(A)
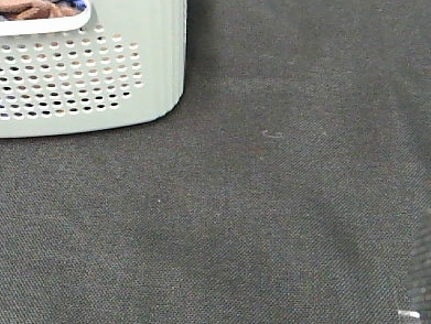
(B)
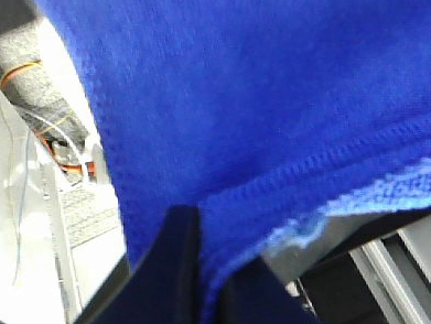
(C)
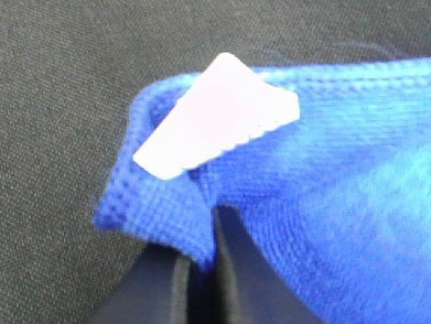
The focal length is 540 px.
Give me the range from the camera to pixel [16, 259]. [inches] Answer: Somewhere near 9.4 inches.
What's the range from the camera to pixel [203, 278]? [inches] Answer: Depth: 4.0 inches.
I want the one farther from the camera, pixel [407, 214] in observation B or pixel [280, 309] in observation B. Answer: Pixel [407, 214] in observation B is deeper.
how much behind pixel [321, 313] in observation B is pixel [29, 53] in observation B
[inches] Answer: It's 28.9 inches farther away.
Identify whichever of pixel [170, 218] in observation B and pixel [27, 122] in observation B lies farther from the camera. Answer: Pixel [27, 122] in observation B is the more distant one.
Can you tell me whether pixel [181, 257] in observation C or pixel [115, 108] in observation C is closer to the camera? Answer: The nearer one is pixel [181, 257] in observation C.
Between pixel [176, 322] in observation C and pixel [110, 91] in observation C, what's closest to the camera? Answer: Pixel [176, 322] in observation C is closest.
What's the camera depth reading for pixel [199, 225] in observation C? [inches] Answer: I'd estimate 4.1 inches.
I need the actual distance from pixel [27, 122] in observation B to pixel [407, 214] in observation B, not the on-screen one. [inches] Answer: Approximately 41.9 inches.
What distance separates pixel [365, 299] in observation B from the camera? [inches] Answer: Looks like 13.5 inches.
